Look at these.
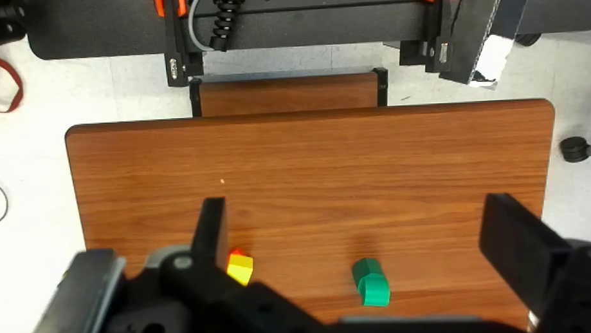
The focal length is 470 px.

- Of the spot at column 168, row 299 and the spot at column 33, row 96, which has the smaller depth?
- The spot at column 168, row 299.
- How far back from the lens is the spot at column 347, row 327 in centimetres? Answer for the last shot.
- 9.1 cm.
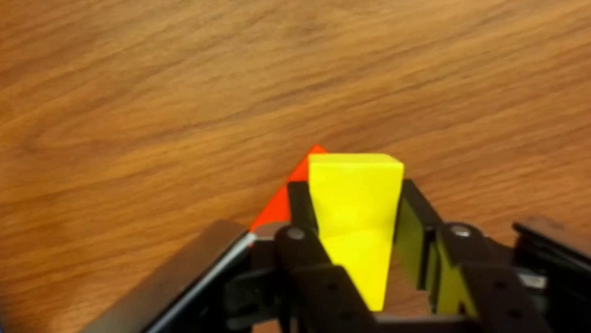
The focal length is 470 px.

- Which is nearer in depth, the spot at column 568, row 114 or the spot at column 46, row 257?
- The spot at column 568, row 114.
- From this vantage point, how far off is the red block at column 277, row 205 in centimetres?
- 19.5 cm.
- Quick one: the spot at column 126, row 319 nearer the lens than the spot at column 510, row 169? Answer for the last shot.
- Yes.
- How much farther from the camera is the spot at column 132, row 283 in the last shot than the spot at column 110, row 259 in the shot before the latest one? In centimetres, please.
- 11.0 cm.
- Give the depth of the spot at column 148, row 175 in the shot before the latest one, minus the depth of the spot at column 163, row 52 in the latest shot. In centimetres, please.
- 38.3 cm.
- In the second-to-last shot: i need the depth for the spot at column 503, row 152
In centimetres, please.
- 59.5 cm.
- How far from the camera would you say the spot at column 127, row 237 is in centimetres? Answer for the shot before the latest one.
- 61.9 cm.
